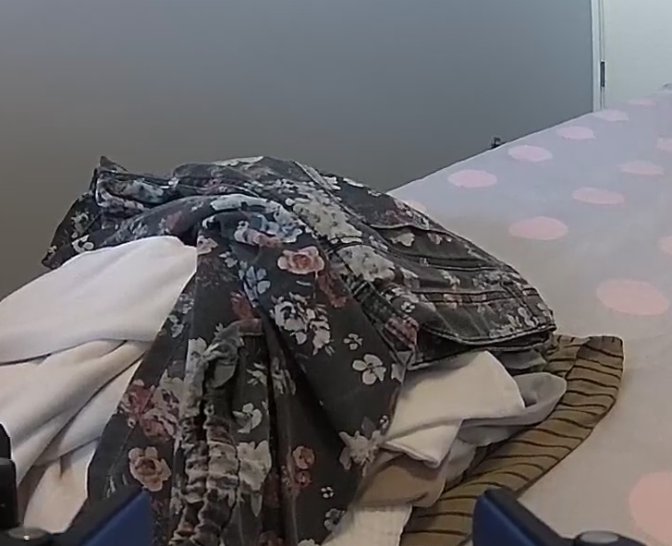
(1) is the camera less than 200 centimetres away from the spot at x=24, y=13
a. Yes
b. No
Solution: a. Yes
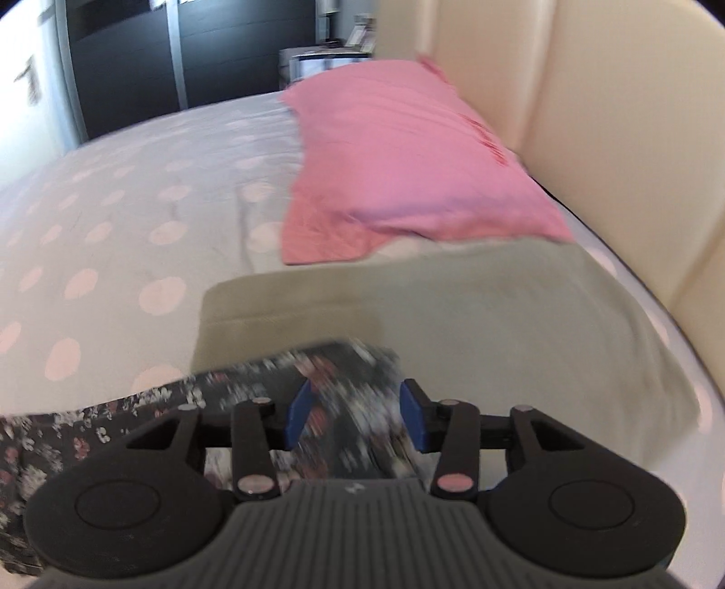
(2) is the camera less than 2 centimetres away from the spot at x=425, y=576
a. Yes
b. No
Solution: b. No
